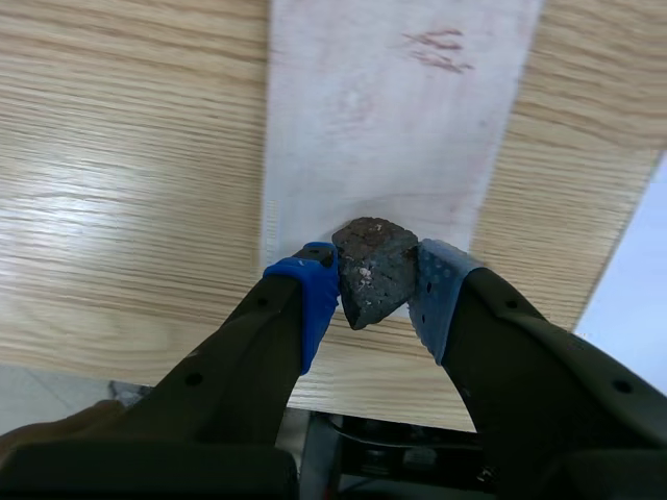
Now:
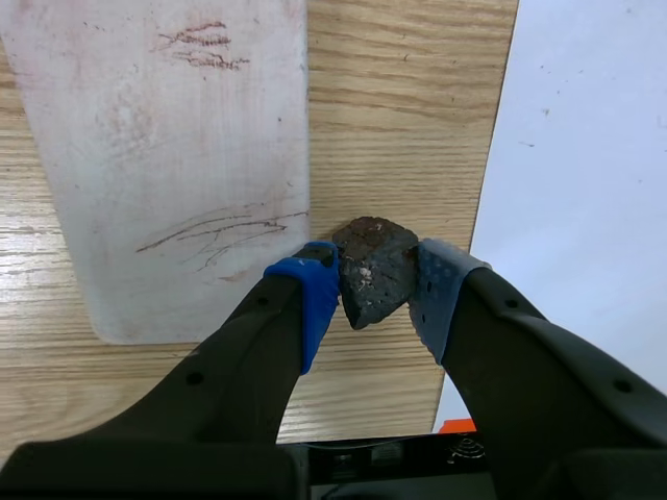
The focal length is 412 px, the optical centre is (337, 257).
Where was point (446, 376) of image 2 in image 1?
hidden
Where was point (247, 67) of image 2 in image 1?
[469, 72]
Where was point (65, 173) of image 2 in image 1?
[283, 141]
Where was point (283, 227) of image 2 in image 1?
[454, 218]
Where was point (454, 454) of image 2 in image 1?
[485, 472]
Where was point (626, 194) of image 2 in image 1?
out of view
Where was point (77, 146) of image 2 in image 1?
[302, 119]
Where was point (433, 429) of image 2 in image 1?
hidden
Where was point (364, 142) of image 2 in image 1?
[535, 154]
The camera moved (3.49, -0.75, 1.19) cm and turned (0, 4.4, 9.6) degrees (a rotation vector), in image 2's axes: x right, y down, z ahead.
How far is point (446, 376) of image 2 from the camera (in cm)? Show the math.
Same point in image 1: hidden, so can't triangulate
Depth by eye ≈ 14.9 cm
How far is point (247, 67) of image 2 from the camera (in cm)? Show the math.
Same point in image 1: (469, 72)
Lens distortion: small
Without the rotation = (469, 72) rotated by (0, -4.4, -9.6) degrees = (403, 59)
Parallax in x = 403 − 247 = 156 px
Pixels from centre = 403 − 337 = 66 px
Depth = (focal length × move right − pixels from centre × move ahead) / parallax = (412 × 3.49 − 66 × 1.19) / 156 = (1437.88 − 78.54) / 156 = 1359.34 / 156 = 8.7 cm
